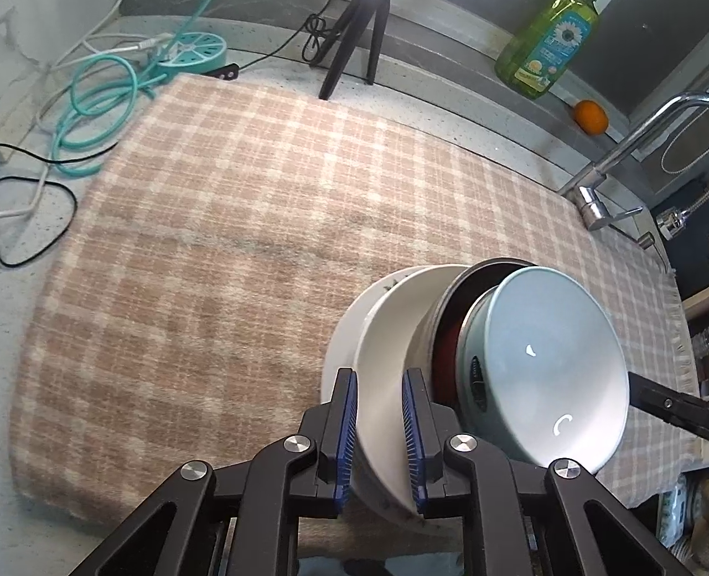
Input: How far back from the lens is pixel (323,566)?
[1] 32.3cm [2] 9.3cm [3] 17.3cm [4] 5.0cm
Output: 3
Input: Does pixel (559,114) lie farther from the camera than pixel (423,261)?
[1] No [2] Yes
Output: 2
Input: Measure the straight-line distance from pixel (508,410) to pixel (323,566).
[1] 17.5cm [2] 28.1cm [3] 10.8cm [4] 6.7cm
Output: 1
Input: Checking: how far is pixel (388,42) from my camera right now?
[1] 65.4cm [2] 40.7cm
Output: 2
Input: camera to pixel (508,410) distance pls
[1] 25.1cm [2] 11.5cm [3] 54.8cm
Output: 2
Input: How far away does pixel (247,173) sit from the point where this was shot?
[1] 18.9cm [2] 27.7cm [3] 40.7cm
Output: 2
